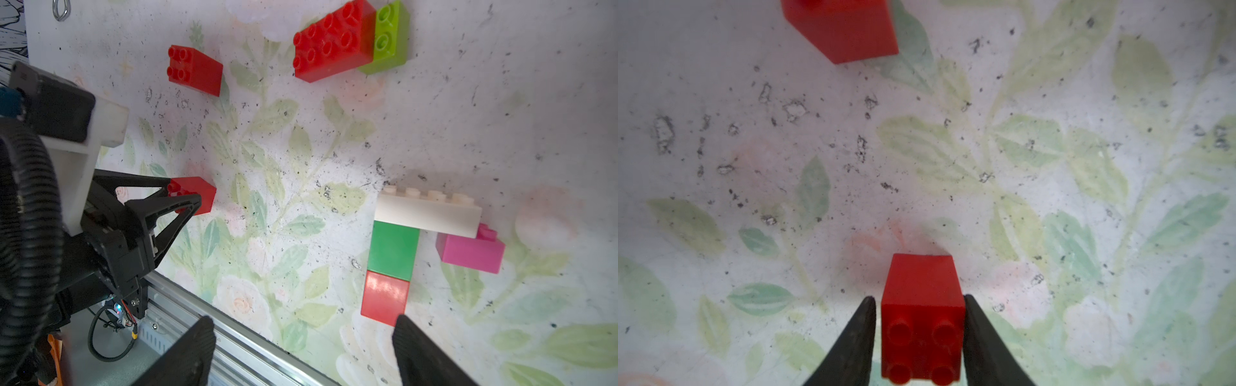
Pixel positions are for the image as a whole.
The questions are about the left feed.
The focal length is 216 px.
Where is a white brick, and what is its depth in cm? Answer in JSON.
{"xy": [428, 213], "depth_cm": 14.7}
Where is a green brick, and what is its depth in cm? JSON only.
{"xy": [392, 250], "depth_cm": 16.1}
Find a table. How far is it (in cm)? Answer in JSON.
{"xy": [301, 160], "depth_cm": 21.5}
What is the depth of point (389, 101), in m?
0.18
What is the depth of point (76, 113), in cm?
12.9
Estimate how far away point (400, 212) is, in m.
0.15
